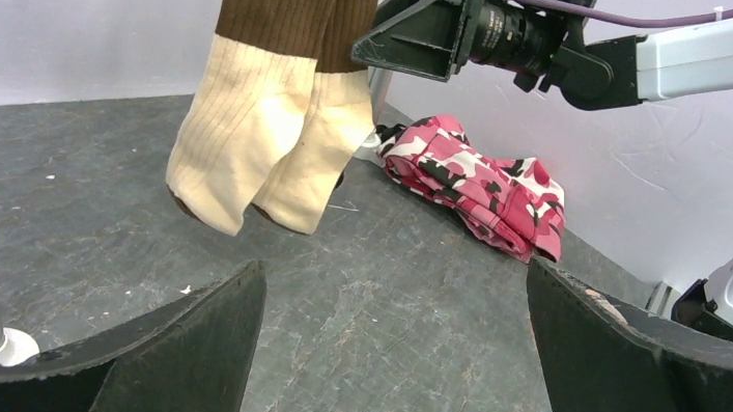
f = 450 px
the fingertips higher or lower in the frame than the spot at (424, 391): Higher.
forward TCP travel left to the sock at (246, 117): 188 mm.
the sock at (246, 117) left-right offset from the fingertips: Left: 112 mm.
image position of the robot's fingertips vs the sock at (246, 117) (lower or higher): Lower.
